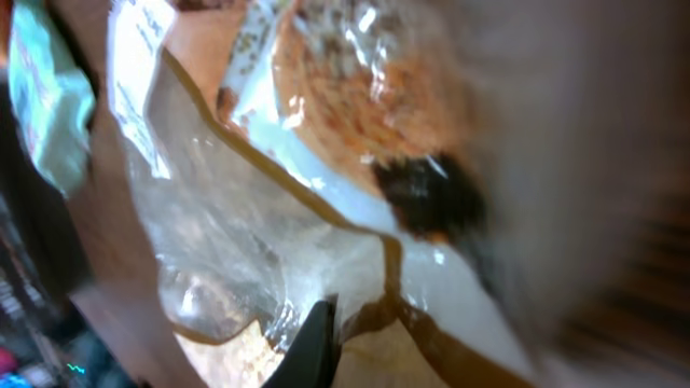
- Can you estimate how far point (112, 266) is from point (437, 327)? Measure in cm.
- 33.7 centimeters
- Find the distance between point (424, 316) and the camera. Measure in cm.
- 10.1 centimeters
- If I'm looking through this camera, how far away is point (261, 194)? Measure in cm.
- 13.3 centimeters
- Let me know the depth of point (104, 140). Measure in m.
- 0.231 meters
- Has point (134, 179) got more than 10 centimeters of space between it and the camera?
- yes
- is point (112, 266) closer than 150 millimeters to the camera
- no
